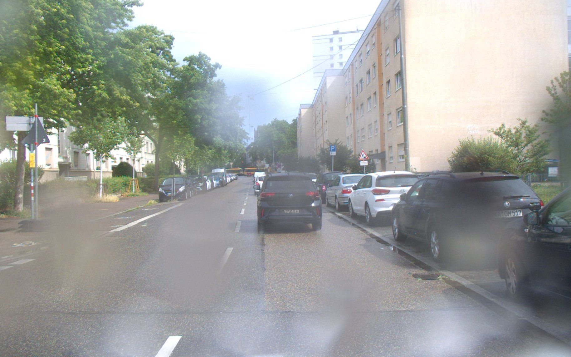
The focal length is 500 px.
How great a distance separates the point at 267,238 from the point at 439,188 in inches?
213

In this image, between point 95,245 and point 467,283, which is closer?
point 467,283

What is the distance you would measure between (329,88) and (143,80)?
188 feet

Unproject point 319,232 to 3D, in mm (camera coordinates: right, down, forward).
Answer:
(877, 1325, 12999)

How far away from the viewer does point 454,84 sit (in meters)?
37.7

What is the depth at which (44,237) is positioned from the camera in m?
13.0

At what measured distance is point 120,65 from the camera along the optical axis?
19.7 meters

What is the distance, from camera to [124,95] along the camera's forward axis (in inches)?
771

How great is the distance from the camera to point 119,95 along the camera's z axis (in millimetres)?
19289

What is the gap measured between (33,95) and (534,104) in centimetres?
3419

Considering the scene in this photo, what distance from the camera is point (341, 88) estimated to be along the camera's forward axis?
75.1 m

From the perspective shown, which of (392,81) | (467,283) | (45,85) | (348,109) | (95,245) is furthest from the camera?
(348,109)

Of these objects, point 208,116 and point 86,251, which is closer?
point 86,251

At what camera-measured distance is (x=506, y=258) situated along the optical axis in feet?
20.8

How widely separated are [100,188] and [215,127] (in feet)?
44.6

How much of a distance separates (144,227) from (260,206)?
4.33 m

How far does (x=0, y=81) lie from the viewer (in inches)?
735

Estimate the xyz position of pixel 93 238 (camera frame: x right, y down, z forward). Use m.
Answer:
(-4.73, 1.42, 12.53)

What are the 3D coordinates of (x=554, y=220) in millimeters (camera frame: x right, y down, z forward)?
(2883, 423, 5342)

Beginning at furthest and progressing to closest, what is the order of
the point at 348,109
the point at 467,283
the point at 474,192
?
the point at 348,109 → the point at 474,192 → the point at 467,283

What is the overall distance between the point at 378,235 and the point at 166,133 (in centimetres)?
3566

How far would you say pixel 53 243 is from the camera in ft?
38.3

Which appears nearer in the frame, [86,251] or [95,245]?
[86,251]
